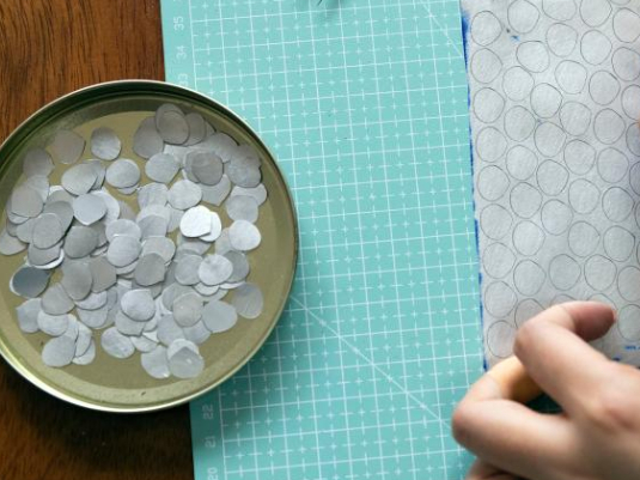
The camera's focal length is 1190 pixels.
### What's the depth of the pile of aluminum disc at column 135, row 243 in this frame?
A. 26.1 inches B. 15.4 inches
B

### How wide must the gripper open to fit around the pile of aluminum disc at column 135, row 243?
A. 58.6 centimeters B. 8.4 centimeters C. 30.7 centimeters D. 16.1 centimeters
B

